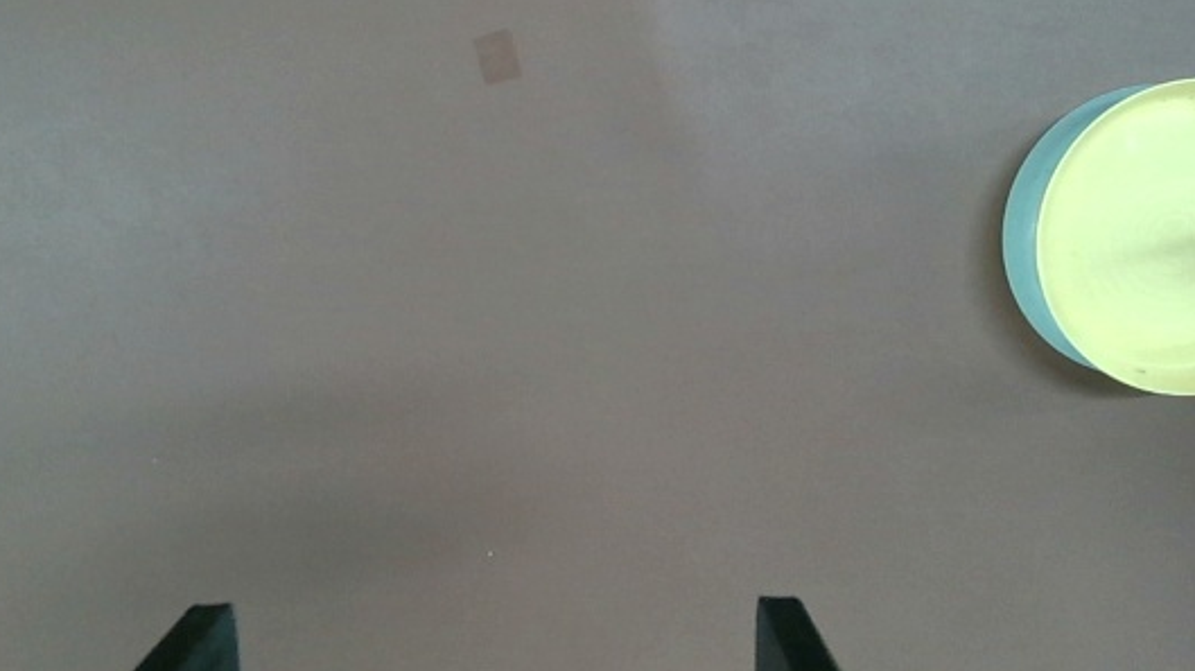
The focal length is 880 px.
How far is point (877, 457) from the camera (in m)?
0.561
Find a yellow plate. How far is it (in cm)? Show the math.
Location: (1153, 231)
Edges: (1154, 86), (1154, 389)
Apparent size = 389 - 86 = 303 px
Real size ≈ 18.3 cm
Distance from the camera = focal length × real size / apparent size = 880 × 18.3 / 303 = 53.1 cm
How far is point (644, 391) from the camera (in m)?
0.561
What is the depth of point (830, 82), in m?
0.537
